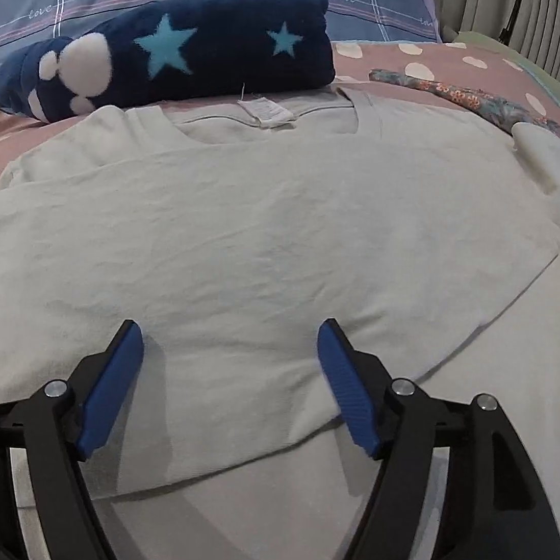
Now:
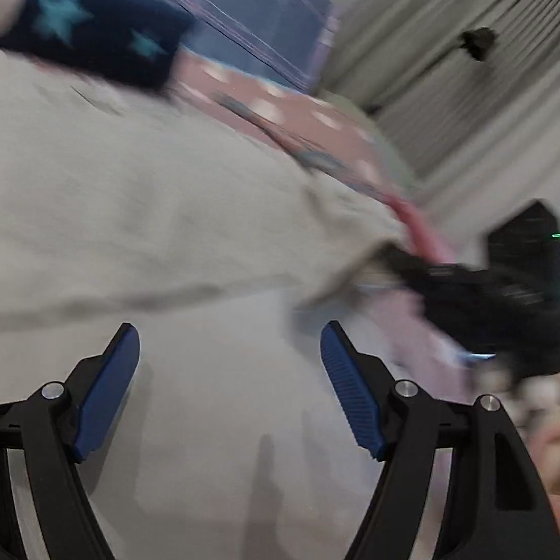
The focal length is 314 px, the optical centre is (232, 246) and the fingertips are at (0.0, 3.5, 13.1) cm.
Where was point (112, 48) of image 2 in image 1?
[248, 58]
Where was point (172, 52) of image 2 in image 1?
[323, 38]
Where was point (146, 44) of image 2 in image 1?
[283, 39]
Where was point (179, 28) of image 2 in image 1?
[318, 11]
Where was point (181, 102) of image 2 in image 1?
[344, 90]
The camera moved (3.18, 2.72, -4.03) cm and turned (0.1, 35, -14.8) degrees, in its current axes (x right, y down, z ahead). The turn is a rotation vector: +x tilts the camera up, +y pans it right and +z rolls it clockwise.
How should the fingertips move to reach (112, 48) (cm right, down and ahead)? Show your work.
In image 1: (248, 58)
Lens distortion: too large to triangulate
Estimated depth ≈ 23.0 cm
Right of the camera ≈ -10.9 cm
Down from the camera ≈ -18.1 cm
Offset = (right, down, depth) − fingertips = (-10.9, -18.1, 23.0) − (0.0, 3.5, 13.1) = (-10.9, -21.6, 9.9) cm
Is that point where the fingertips would close? no
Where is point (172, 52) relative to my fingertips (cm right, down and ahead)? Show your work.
In image 1: (323, 38)
Lens distortion: too large to triangulate
Estimated depth ≈ 25.3 cm
Right of the camera ≈ -5.6 cm
Down from the camera ≈ -18.3 cm
Offset = (right, down, depth) − fingertips = (-5.6, -18.3, 25.3) − (0.0, 3.5, 13.1) = (-5.6, -21.8, 12.2) cm
Is that point where the fingertips would close? no
